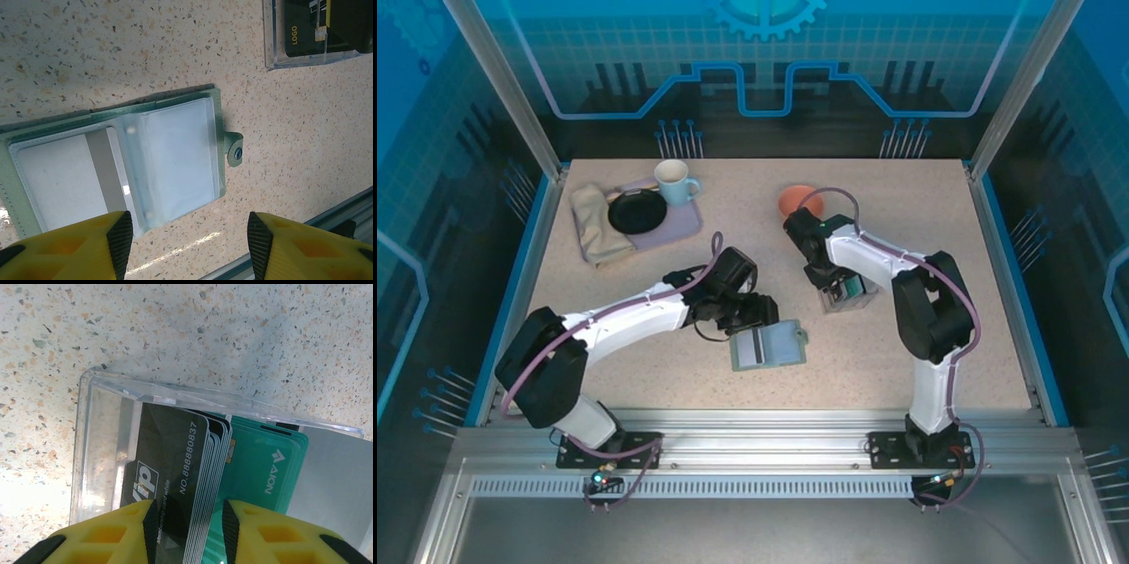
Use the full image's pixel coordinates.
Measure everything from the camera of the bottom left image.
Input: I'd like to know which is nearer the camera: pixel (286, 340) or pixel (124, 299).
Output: Of pixel (286, 340) and pixel (124, 299), the lower depth value goes to pixel (124, 299).
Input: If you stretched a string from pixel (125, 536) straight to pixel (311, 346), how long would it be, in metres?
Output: The real-world distance between pixel (125, 536) and pixel (311, 346) is approximately 0.166 metres.
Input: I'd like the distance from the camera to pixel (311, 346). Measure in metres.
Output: Pixel (311, 346) lies at roughly 0.159 metres from the camera.
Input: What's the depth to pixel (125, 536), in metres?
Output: The distance between the camera and pixel (125, 536) comes out to 0.064 metres.
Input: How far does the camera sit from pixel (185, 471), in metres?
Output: The z-distance from the camera to pixel (185, 471) is 0.082 metres.
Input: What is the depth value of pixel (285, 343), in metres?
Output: The camera is separated from pixel (285, 343) by 0.149 metres.
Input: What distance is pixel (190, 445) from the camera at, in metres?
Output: Looking through the camera, pixel (190, 445) is about 0.079 metres away.
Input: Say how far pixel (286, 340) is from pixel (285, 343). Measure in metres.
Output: Between pixel (286, 340) and pixel (285, 343), the distance is 0.002 metres.
